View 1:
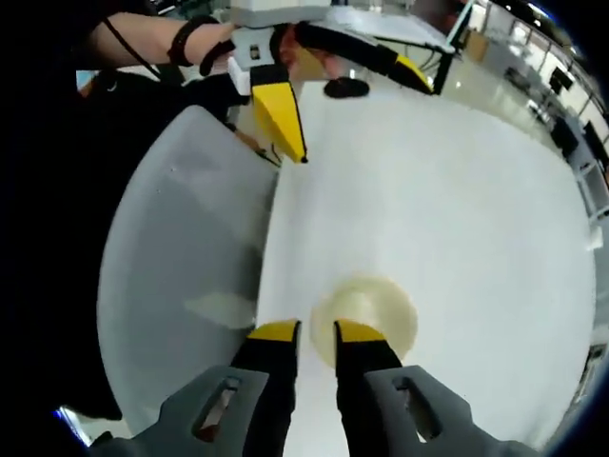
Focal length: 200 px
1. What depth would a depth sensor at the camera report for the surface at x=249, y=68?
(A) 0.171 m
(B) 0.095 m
(B)
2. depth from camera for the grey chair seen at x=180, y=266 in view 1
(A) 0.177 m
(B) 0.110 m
(A)
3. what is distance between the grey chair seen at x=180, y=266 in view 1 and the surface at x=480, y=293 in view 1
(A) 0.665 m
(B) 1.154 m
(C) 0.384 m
(C)
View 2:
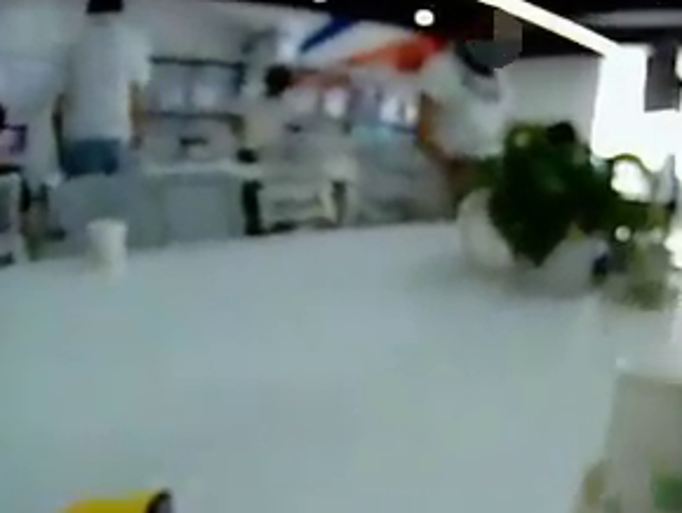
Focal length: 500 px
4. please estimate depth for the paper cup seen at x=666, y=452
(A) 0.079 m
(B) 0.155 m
(B)
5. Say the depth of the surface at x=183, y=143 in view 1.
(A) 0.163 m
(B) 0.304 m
(A)
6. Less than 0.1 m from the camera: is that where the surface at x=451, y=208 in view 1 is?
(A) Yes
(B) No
(B)
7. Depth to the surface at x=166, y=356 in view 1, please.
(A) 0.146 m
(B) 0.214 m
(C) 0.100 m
(A)
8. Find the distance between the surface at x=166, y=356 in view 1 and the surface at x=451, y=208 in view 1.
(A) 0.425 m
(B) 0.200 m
(A)
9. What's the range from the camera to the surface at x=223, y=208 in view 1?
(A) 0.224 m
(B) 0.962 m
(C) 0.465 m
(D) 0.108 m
(A)
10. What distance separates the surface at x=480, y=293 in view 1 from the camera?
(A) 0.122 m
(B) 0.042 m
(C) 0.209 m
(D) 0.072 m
(C)
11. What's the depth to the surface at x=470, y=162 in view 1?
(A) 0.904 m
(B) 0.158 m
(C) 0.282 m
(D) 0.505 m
(C)
